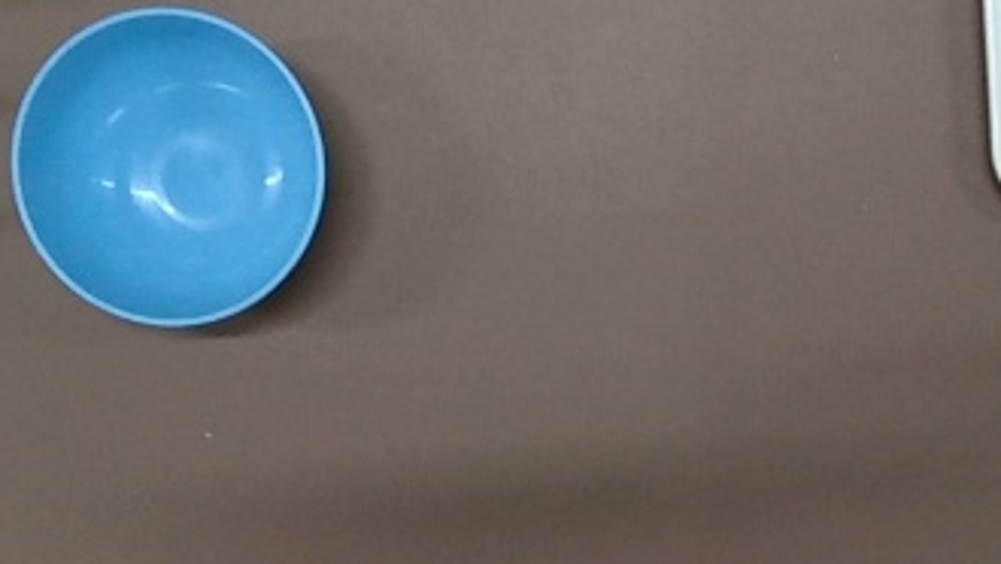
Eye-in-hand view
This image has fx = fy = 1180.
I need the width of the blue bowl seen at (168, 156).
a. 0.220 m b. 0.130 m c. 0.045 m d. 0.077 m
b
